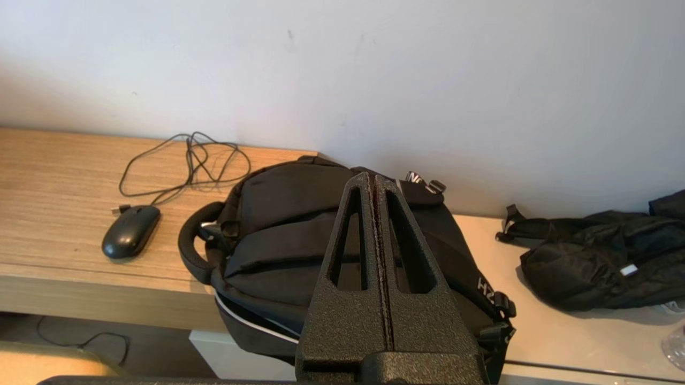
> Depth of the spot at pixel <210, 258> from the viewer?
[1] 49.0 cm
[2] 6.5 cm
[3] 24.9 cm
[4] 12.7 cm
1
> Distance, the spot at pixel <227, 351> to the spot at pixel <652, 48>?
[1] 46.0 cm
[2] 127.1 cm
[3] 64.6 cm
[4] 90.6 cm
4
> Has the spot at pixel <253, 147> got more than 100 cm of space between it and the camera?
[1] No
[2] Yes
1
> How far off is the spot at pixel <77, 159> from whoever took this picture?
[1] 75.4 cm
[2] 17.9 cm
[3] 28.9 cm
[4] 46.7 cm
1
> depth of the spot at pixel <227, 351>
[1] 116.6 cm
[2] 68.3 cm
2
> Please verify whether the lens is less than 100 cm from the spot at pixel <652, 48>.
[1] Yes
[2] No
1
